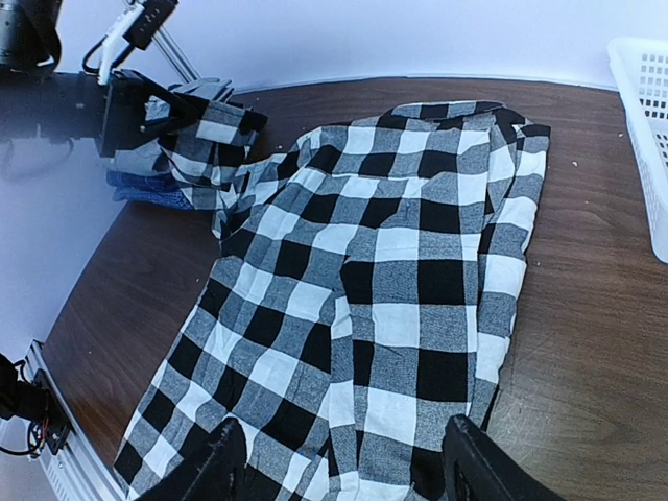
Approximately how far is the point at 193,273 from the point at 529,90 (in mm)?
521

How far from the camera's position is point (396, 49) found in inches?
20.22

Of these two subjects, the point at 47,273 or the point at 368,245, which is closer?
the point at 368,245

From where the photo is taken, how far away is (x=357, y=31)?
1.679ft

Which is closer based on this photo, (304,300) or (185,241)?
(304,300)

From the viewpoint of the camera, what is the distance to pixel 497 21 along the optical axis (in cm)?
39.1

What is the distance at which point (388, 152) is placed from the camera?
42.2 centimetres

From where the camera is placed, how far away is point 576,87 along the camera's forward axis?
37.6 centimetres

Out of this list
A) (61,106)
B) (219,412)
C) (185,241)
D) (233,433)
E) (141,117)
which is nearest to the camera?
(233,433)

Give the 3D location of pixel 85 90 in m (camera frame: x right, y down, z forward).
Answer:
(-0.206, -0.128, 0.215)

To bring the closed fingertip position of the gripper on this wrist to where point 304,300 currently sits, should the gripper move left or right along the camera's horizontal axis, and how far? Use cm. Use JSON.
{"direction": "left", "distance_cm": 3.7}

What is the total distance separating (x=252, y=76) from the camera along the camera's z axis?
0.707 meters

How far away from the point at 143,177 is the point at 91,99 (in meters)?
0.294

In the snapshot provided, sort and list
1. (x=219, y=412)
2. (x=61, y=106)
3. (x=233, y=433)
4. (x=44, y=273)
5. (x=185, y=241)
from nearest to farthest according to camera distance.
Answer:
(x=233, y=433)
(x=61, y=106)
(x=219, y=412)
(x=185, y=241)
(x=44, y=273)

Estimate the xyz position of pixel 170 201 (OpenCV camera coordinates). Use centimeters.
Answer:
(-26.4, -7.2, 50.8)

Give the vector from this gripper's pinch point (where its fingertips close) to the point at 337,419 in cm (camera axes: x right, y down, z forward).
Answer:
(-0.3, 8.1, 16.8)

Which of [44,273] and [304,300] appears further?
[44,273]

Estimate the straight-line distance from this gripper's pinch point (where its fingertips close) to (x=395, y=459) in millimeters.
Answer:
171

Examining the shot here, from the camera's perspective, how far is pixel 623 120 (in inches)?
12.60

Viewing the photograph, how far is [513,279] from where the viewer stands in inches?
10.55

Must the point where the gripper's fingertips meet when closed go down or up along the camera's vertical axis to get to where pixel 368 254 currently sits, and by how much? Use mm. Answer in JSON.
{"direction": "up", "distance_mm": 49}

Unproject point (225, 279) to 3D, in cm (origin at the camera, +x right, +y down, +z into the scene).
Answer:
(-12.8, 3.5, 38.6)

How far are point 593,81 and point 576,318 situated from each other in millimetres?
370

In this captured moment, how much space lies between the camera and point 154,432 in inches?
12.66

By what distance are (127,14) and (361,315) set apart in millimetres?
327

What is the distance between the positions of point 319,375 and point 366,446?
0.277 feet

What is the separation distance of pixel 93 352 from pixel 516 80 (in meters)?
0.758
